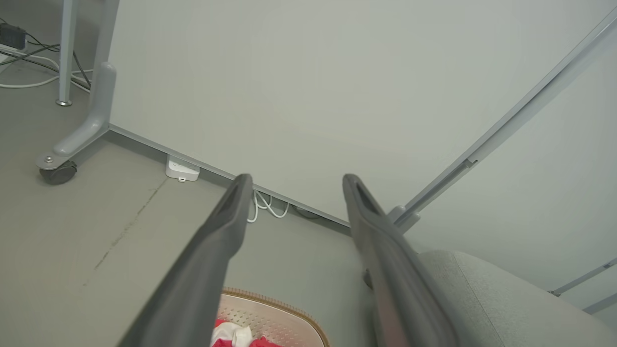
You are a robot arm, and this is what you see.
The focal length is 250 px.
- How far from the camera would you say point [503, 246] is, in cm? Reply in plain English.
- From where the picture was taken, point [503, 246] is about 104.1cm away.
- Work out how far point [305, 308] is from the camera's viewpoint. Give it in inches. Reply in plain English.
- Looking through the camera, point [305, 308] is about 26.2in away.
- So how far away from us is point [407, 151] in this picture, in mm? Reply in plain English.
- The depth of point [407, 151] is 740mm.
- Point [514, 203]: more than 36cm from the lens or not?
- Yes
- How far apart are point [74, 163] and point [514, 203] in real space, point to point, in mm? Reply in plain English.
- The segment joining point [74, 163] and point [514, 203] has a length of 1373mm.
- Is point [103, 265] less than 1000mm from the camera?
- Yes
